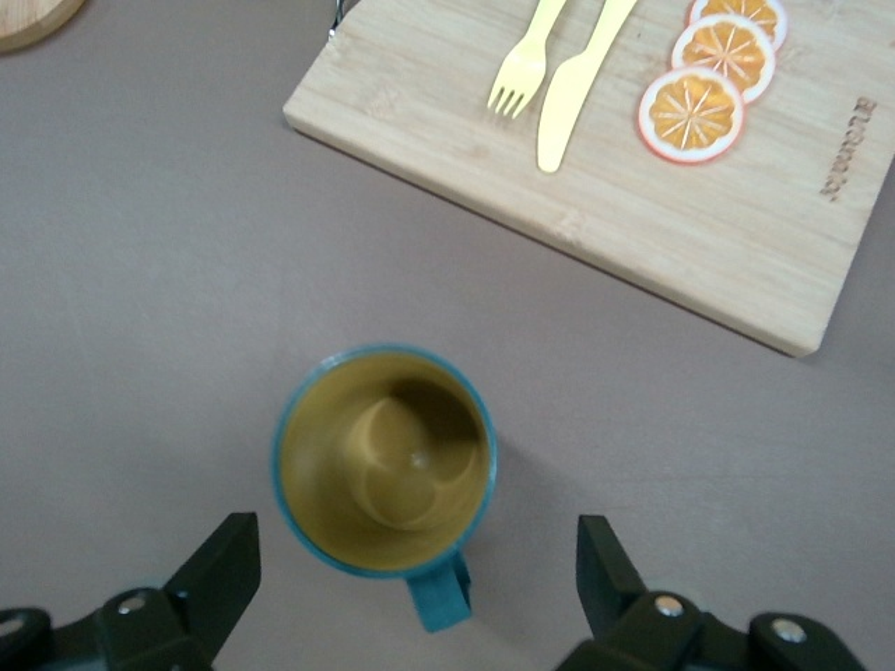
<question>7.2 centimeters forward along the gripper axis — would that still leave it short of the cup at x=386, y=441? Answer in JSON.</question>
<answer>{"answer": true}</answer>
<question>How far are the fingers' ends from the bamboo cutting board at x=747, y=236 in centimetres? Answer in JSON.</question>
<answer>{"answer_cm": 24.4}</answer>
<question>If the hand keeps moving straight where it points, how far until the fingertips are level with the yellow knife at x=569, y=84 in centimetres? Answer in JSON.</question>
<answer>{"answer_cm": 16.9}</answer>
